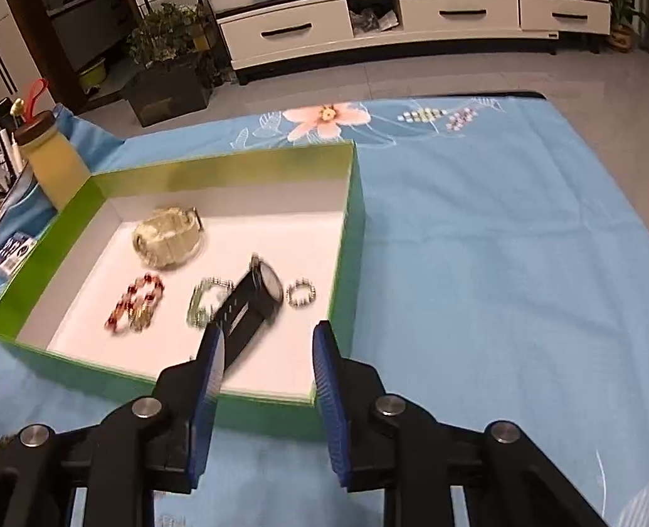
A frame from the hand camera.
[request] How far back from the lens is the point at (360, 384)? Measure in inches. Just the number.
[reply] 4
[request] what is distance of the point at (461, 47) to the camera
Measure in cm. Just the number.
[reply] 160
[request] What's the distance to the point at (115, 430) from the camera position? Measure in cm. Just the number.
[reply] 7
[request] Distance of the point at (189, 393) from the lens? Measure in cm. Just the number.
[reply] 8
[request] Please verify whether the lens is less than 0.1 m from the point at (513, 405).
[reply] No.
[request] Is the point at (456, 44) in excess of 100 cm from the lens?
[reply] Yes.
